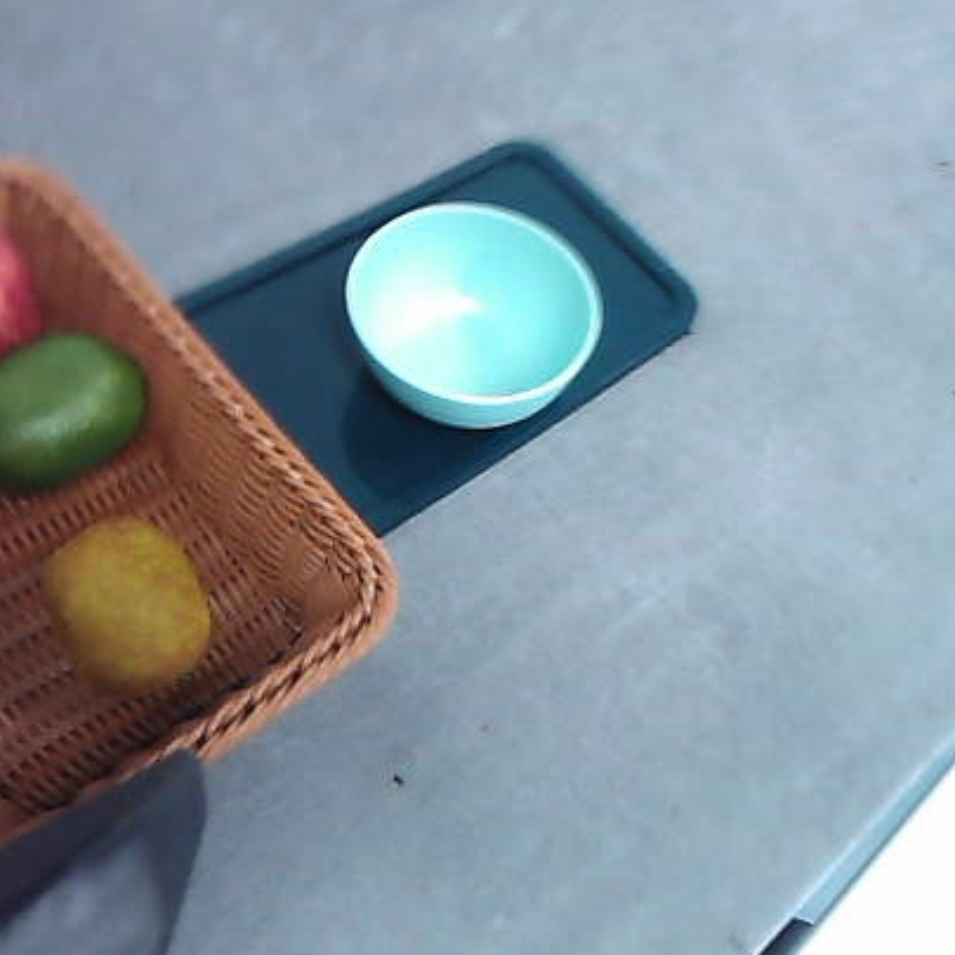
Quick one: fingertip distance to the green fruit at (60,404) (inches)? About 15.6 in
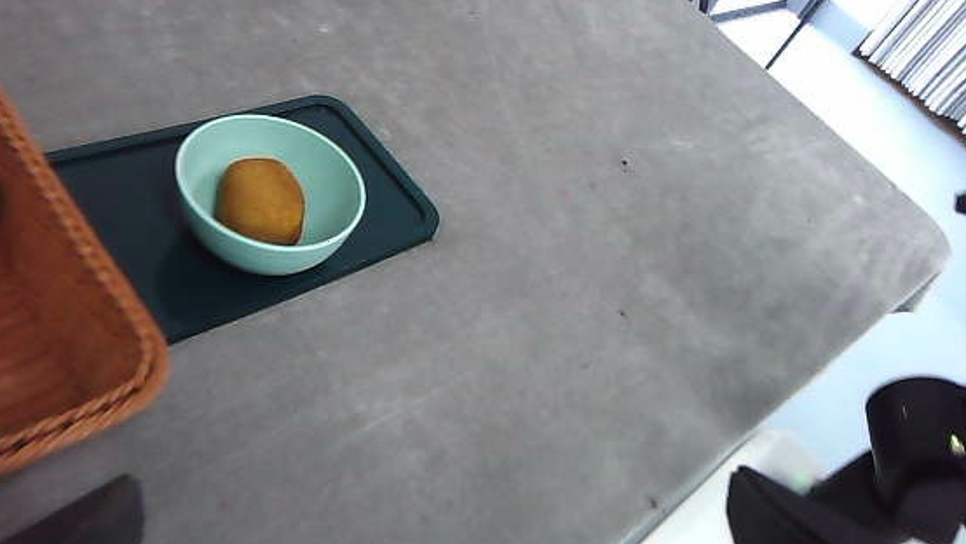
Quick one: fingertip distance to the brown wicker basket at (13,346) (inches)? About 15.2 in
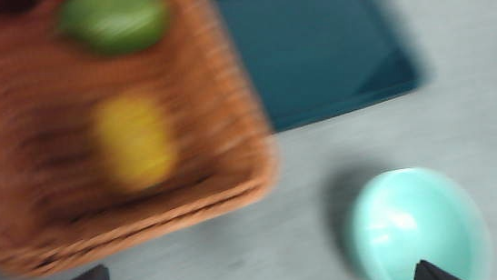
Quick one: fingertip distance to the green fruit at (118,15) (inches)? About 10.1 in
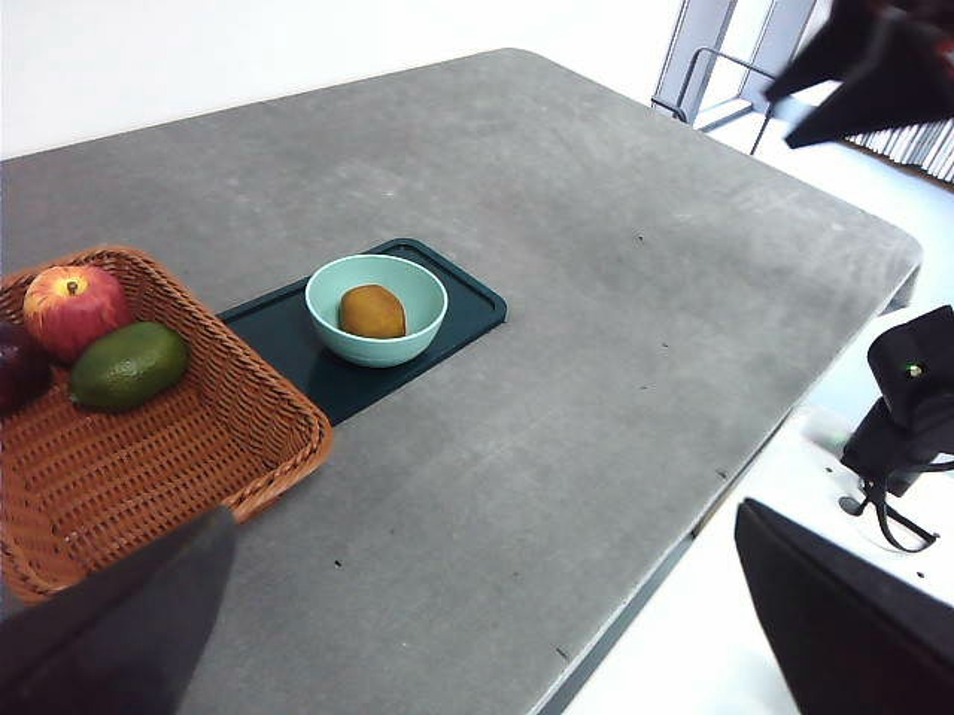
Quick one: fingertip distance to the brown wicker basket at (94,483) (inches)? About 17.1 in
